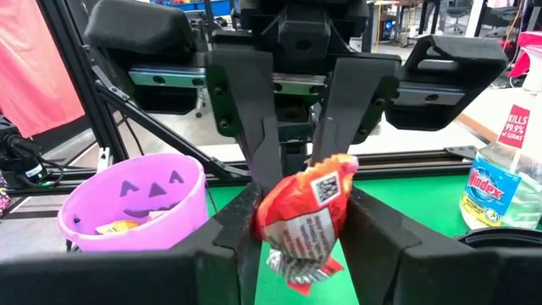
How far do I shift left or right to line up with the purple bucket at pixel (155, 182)? Answer: left by 7.8 inches
How much reach is still needed along the approach axis to get level with the purple bucket? Answer: ~11.9 inches
What distance lies between the orange candy packet at pixel (301, 210) and the tips of the gripper? Answer: ~1.0 inches
